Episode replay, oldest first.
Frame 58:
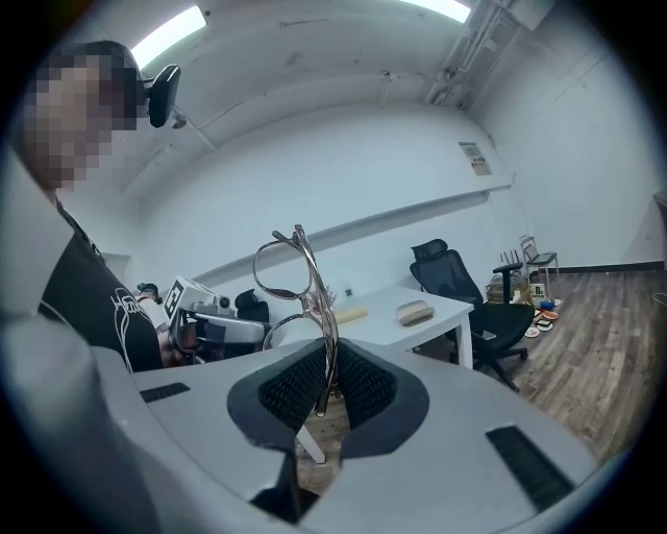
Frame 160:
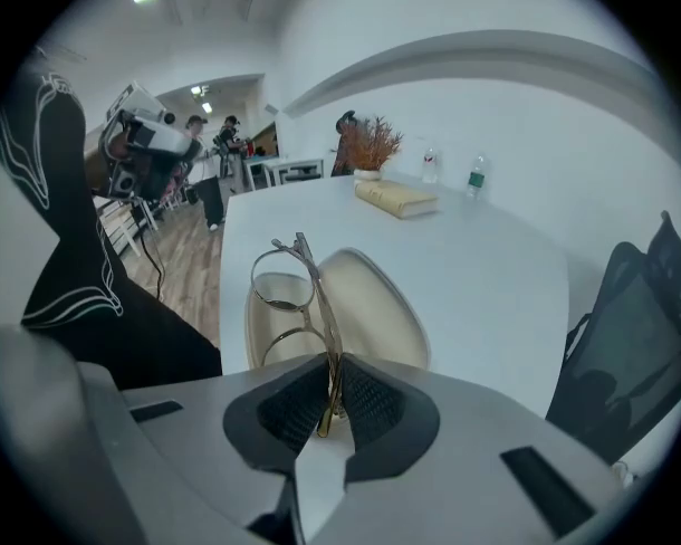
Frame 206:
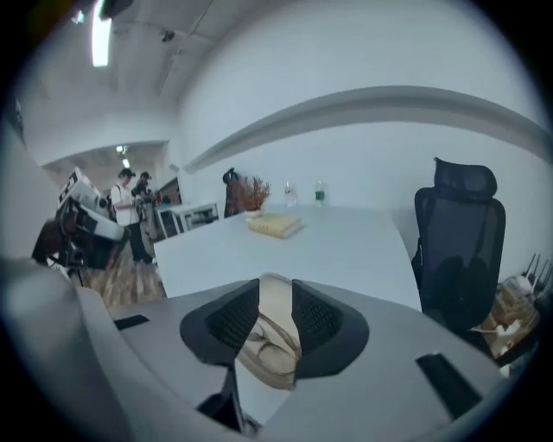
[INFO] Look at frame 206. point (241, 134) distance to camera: 3.8 feet
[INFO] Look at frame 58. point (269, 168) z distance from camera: 4.9 feet
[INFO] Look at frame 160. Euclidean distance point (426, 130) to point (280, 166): 4.7 feet
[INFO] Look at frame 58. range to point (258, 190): 4.8 feet
